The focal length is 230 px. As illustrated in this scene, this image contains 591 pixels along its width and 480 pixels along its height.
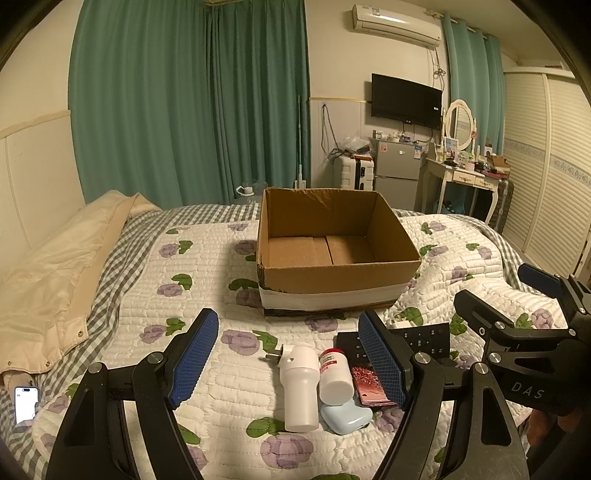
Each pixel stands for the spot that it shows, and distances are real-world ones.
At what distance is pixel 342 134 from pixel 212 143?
1.224 meters

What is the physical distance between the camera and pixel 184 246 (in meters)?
0.424

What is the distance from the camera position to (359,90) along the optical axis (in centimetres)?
159.3

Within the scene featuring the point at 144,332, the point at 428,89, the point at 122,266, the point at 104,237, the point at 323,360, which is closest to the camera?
the point at 323,360

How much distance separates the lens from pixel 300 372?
0.663 feet

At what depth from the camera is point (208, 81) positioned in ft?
5.215

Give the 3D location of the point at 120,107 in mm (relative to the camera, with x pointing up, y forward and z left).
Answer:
(752, 754, 860)

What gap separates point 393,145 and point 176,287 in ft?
5.791

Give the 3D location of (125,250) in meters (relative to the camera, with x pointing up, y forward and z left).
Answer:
(0.004, 0.423, 0.367)

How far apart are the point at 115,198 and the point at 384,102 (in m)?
2.072

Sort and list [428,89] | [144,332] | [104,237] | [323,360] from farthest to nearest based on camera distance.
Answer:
1. [428,89]
2. [104,237]
3. [144,332]
4. [323,360]

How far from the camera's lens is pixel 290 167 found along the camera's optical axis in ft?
6.962

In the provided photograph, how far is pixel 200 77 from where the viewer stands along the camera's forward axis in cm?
143.3

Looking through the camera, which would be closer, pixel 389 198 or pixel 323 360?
pixel 323 360

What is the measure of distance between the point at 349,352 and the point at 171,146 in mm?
1562

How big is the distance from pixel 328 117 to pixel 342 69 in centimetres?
51.6

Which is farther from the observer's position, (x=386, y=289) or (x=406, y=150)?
(x=406, y=150)

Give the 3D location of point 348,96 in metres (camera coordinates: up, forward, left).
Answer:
(1.408, 1.646, -0.559)

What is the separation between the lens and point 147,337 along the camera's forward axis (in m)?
0.254

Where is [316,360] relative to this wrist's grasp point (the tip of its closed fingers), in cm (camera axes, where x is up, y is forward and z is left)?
(-7.8, 8.7, -3.1)

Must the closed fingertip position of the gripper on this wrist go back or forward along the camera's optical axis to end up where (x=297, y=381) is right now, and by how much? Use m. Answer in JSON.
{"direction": "forward", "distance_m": 0.068}

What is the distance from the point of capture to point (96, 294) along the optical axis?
0.308 m

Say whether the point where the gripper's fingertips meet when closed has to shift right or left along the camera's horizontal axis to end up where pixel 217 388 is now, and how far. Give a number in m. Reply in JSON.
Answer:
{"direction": "left", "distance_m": 0.069}

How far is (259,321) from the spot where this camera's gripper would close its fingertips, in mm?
189

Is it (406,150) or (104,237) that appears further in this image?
(406,150)

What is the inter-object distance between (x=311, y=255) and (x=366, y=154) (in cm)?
150.9

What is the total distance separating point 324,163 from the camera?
2.007m
